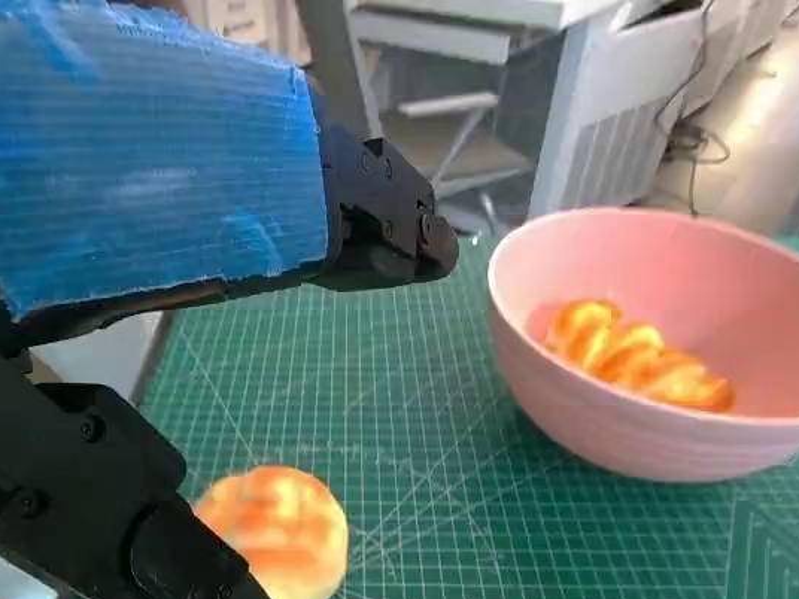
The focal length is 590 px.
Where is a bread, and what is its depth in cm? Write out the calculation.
Position in the image: (276, 514)
Edges: (242, 476), (335, 592)
Size in pixels = √((335 − 242)² + (592 − 476)²) = 149 px
Actual size ≈ 6.8 cm
Distance from the camera = focal length × actual size / size in pixels = 590 × 6.8 / 149 = 26.9 cm
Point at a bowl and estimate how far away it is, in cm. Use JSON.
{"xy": [723, 291], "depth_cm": 35.8}
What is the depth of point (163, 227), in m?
0.06
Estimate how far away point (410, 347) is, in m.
0.42
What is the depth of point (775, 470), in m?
0.33
